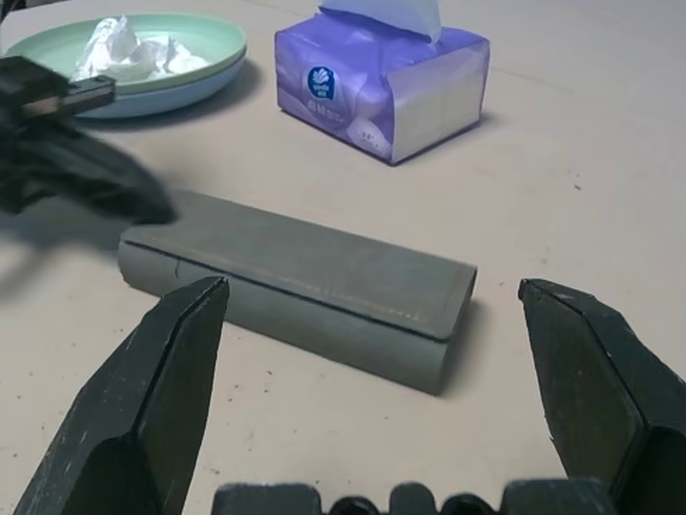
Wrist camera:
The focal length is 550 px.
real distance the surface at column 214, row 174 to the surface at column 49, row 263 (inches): 4
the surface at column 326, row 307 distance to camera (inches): 8
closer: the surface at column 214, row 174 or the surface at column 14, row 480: surface at column 14, row 480
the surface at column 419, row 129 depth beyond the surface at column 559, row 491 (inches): 11
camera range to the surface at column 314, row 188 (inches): 13
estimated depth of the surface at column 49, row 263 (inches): 10
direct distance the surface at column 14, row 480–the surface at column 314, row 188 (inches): 8
